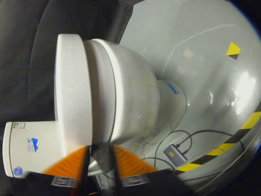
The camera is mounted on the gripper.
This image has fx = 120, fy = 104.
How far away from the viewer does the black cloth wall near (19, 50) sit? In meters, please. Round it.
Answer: 0.40 m
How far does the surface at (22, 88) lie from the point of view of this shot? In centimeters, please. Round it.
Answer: 55 cm
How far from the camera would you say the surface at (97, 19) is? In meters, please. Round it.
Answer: 0.57 m
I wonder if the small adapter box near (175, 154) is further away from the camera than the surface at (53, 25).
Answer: no
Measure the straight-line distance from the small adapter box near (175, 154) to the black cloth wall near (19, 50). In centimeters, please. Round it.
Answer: 93 cm
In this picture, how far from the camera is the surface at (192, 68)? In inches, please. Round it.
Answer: 14 in
